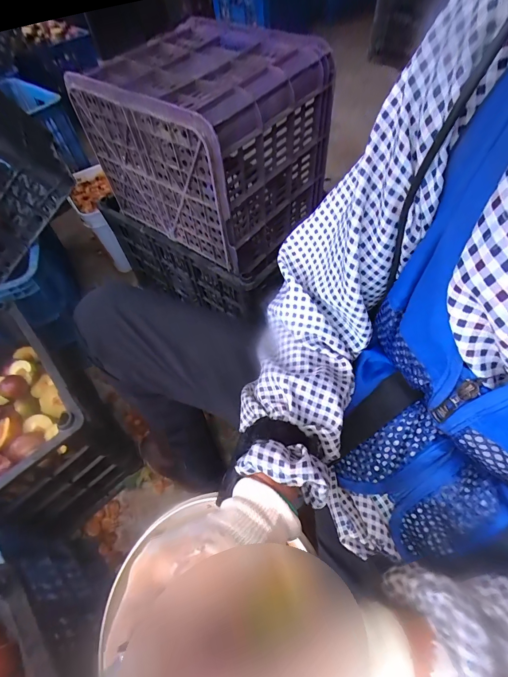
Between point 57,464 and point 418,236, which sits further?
point 57,464

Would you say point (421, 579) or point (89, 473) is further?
point (89, 473)

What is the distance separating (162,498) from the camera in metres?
0.689

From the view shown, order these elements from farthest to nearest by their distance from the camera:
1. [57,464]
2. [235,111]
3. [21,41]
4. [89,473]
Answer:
[21,41], [89,473], [57,464], [235,111]

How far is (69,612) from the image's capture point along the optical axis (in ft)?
1.486

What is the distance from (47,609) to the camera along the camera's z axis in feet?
1.362

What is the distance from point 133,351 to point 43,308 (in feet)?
1.282

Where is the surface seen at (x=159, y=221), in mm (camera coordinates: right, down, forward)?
(-200, -248, 700)

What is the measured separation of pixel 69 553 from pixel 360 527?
1.698ft

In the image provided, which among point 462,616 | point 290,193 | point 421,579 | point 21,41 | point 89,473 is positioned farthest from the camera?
point 21,41

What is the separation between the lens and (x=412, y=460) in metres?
0.291

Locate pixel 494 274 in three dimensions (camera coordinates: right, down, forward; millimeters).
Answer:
(100, -27, 138)

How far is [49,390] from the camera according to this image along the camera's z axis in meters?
0.617

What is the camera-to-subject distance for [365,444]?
12.70 inches

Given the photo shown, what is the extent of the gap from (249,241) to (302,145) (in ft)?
0.669

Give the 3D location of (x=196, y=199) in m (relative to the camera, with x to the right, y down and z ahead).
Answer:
(-0.098, -0.236, 0.561)

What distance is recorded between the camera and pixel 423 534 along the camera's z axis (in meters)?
0.293

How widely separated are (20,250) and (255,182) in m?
0.502

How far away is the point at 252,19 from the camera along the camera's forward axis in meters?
1.955

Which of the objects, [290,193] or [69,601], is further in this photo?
[290,193]

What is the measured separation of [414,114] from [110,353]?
392 millimetres

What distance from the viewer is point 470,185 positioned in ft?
0.554

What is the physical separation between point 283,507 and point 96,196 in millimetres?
1001
